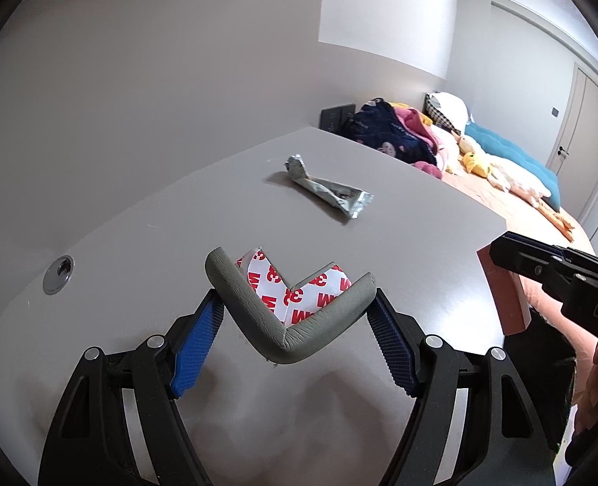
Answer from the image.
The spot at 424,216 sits 322 millimeters from the camera.
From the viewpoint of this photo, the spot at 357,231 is 290 millimeters away.
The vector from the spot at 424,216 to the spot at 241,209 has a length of 261 millimeters.
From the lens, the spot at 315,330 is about 89 millimeters away.
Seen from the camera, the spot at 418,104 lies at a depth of 1271 millimeters.
